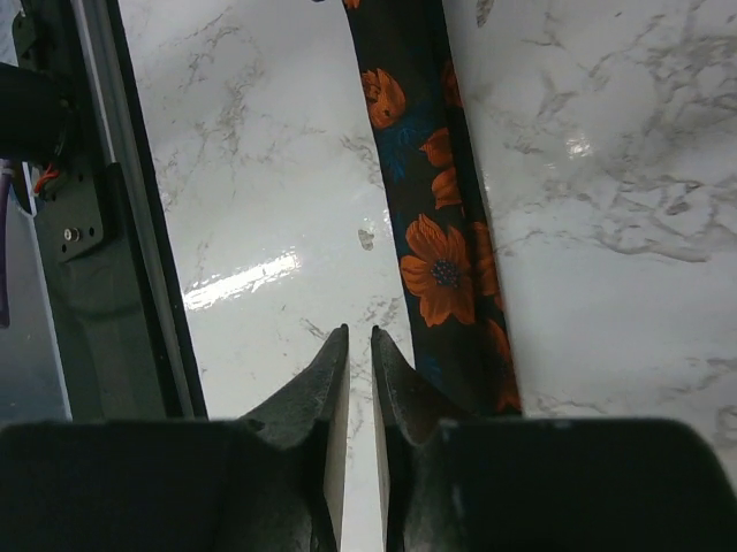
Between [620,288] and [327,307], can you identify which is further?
[327,307]

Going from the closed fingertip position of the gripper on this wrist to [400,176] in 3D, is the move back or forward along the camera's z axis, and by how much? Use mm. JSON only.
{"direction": "forward", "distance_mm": 27}

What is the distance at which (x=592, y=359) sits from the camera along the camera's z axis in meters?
0.163

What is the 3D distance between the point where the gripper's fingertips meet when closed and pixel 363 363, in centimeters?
6.8

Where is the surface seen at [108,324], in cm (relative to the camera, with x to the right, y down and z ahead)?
(-18.4, 3.4, 31.9)

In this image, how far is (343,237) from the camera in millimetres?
216

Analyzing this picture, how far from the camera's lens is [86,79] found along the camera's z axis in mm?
314

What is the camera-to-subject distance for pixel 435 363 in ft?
0.580

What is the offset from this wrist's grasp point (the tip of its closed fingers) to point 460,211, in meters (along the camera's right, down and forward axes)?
(0.038, -0.046, 0.024)

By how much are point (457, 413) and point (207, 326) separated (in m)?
0.217

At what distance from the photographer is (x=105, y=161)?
31.0cm

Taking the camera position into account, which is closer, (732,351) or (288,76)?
(732,351)

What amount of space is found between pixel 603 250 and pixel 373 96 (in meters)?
0.102

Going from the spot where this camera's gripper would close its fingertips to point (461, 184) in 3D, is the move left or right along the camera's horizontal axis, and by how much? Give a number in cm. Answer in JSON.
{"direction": "right", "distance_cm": 3.9}

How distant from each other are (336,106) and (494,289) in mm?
114

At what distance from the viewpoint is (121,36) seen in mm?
300

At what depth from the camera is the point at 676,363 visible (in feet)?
0.491

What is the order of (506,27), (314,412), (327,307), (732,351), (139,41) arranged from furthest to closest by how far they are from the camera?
(139,41)
(327,307)
(506,27)
(732,351)
(314,412)

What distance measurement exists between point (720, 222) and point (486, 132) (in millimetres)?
84

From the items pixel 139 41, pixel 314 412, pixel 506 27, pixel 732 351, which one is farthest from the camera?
pixel 139 41

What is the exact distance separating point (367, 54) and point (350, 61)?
0.042 m

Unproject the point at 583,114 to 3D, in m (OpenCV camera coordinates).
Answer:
(0.078, -0.058, 0.160)

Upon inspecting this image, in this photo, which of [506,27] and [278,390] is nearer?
[278,390]

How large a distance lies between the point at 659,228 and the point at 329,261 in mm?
137

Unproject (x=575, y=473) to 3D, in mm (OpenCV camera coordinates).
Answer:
(15, 14, 32)

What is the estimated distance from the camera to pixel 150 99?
0.941 feet

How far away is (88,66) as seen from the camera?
12.30 inches
